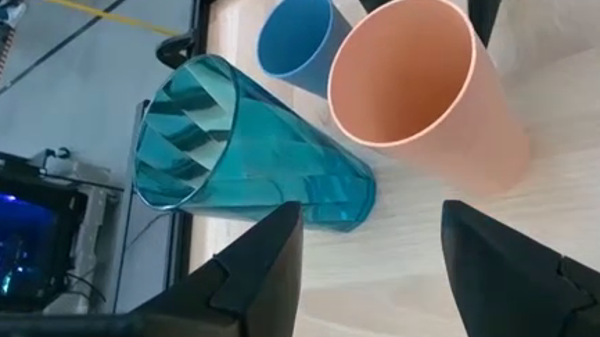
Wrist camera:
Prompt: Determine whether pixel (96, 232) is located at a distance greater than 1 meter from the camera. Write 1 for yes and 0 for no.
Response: 1

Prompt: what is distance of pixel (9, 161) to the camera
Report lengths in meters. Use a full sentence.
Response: The depth of pixel (9, 161) is 3.220 meters.

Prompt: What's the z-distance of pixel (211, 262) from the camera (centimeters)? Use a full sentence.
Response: The z-distance from the camera to pixel (211, 262) is 7.5 centimeters.

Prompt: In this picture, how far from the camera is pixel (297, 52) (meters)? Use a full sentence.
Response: The distance from the camera to pixel (297, 52) is 0.400 meters.

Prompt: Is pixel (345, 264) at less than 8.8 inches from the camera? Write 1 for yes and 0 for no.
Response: 0

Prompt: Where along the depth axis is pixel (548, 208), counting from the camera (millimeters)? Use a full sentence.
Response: The distance from the camera to pixel (548, 208) is 260 millimeters.

